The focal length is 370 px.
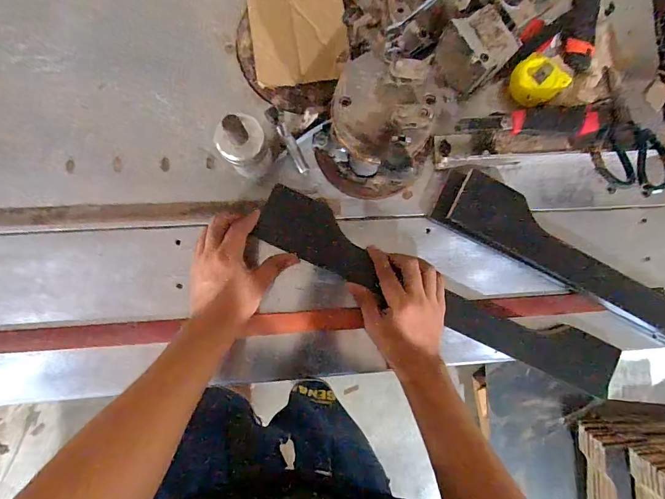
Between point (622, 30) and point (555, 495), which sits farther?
point (555, 495)

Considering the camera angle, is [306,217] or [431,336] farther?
[306,217]

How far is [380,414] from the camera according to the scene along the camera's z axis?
1237mm

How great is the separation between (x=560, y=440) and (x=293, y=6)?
1.477m

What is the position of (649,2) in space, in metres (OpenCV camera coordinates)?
(0.462, -0.359, 0.513)

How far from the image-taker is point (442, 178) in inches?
20.92

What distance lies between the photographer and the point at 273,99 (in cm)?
53.5

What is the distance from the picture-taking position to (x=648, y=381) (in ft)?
4.222

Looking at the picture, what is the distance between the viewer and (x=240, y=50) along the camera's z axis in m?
0.538

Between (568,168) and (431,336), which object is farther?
(568,168)

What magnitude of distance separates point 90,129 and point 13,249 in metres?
0.187

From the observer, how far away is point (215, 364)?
0.444 metres

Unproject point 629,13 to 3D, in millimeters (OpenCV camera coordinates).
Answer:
(440, -348, 523)

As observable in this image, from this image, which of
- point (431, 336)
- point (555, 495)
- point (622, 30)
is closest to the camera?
point (431, 336)

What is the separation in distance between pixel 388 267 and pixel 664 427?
1.234m

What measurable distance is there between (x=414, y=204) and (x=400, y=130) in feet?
0.529

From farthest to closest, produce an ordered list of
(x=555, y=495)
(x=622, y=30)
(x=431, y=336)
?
1. (x=555, y=495)
2. (x=622, y=30)
3. (x=431, y=336)

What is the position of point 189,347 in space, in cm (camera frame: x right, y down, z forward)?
(-15.9, 11.0, 43.7)

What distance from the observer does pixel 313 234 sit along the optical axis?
0.534 m

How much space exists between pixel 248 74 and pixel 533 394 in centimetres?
128.5

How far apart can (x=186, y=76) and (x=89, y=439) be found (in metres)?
0.452

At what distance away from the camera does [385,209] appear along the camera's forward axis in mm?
533

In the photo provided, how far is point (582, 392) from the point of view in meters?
1.250
